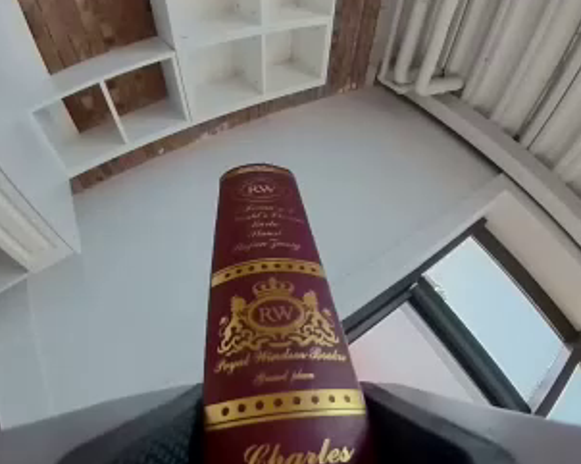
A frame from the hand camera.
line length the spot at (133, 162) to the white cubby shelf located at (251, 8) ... 0.89 m.
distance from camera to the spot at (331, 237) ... 1.16 m.
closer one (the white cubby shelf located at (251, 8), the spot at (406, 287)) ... The white cubby shelf located at (251, 8).
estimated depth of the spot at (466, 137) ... 1.56 m.
